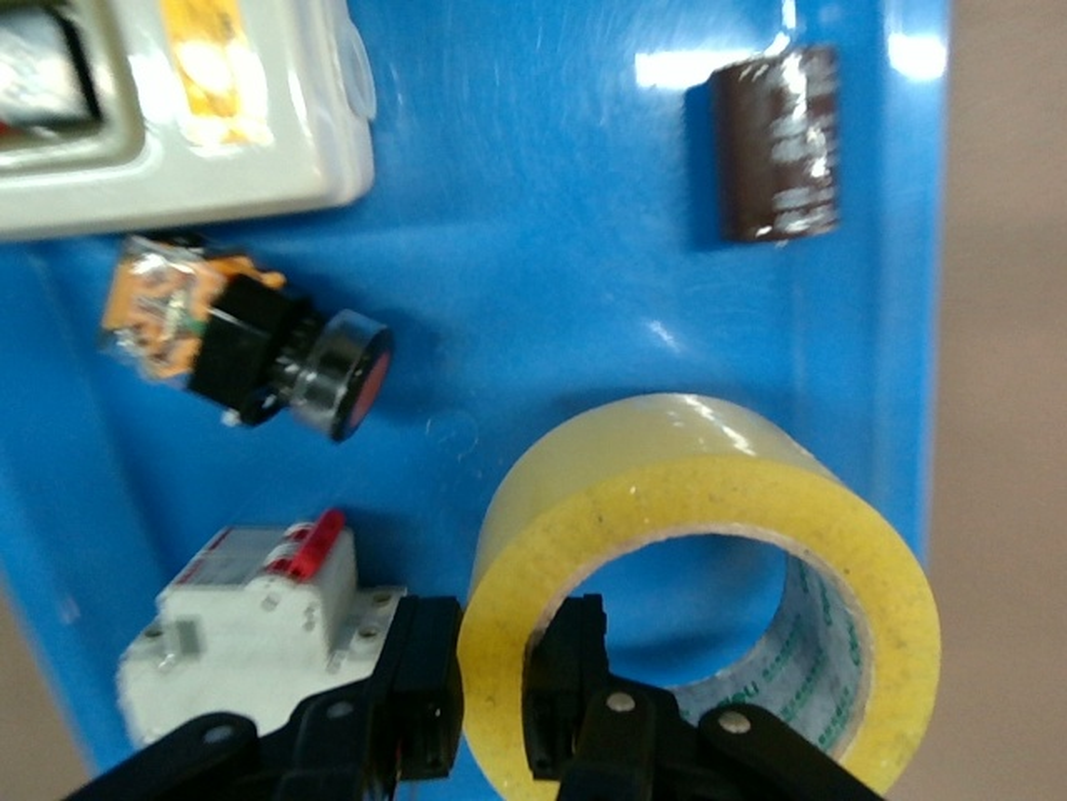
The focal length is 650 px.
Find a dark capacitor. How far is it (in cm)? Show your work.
Pixel: (772, 142)
Edge pixels: (773, 56), (785, 239)
Size in pixels = √((785 - 773)² + (239 - 56)²) = 183 px
Physical size ≈ 4.2 cm
Distance = focal length × physical size / size in pixels = 650 × 4.2 / 183 = 14.9 cm
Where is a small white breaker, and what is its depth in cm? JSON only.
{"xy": [250, 626], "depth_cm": 18.2}
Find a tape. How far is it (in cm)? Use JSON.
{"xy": [701, 551], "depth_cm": 21.7}
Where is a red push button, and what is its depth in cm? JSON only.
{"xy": [317, 372], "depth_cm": 16.5}
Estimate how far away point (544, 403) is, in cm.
19.9
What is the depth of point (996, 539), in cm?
21.7
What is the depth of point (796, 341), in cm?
19.2
